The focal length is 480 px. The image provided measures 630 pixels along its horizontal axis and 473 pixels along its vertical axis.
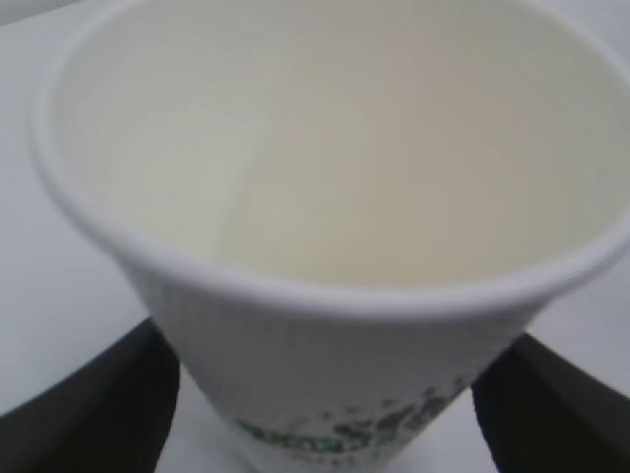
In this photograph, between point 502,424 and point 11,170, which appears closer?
point 502,424

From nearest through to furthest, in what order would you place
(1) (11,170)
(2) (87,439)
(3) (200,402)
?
(2) (87,439) < (3) (200,402) < (1) (11,170)

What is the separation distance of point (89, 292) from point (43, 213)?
49 millimetres

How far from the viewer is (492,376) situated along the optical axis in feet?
0.298

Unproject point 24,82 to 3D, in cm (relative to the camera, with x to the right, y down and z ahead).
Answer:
(-15.8, -7.5, 26.6)

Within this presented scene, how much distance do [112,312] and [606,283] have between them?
0.597 ft

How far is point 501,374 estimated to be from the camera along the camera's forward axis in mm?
88

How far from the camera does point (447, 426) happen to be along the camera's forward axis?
14.5 centimetres

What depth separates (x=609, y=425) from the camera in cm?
6.8

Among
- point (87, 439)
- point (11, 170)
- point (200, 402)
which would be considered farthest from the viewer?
point (11, 170)

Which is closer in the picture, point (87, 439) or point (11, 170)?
point (87, 439)

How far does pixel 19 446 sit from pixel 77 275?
0.419ft

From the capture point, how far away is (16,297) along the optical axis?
17.4 cm

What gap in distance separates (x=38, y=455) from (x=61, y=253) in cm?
14.1

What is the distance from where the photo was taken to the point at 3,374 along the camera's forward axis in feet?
0.507

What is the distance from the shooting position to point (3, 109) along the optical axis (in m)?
0.249

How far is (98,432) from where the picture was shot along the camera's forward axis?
73 mm

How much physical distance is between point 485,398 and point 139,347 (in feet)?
0.217

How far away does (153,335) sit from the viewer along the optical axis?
9.6 cm

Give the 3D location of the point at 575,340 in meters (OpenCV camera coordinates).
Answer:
(0.090, 0.041, 0.168)

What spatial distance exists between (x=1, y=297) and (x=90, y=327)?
37 mm

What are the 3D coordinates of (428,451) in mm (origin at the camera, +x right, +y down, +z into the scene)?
(33, 66, 140)
